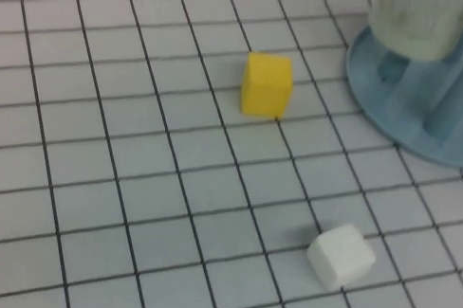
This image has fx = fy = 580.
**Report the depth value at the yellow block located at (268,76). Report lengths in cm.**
52.2 centimeters from the camera.

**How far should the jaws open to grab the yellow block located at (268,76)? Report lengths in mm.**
Probably around 47 millimeters.

